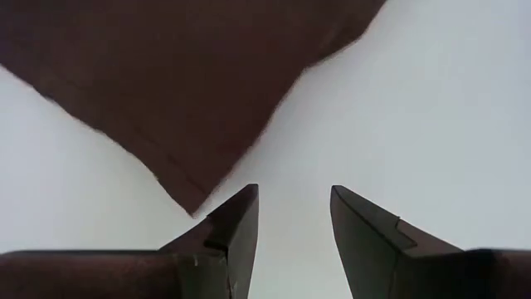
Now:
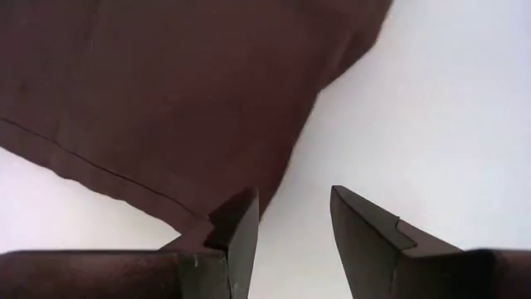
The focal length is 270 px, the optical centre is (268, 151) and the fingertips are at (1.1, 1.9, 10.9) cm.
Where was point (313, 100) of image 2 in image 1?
[298, 74]
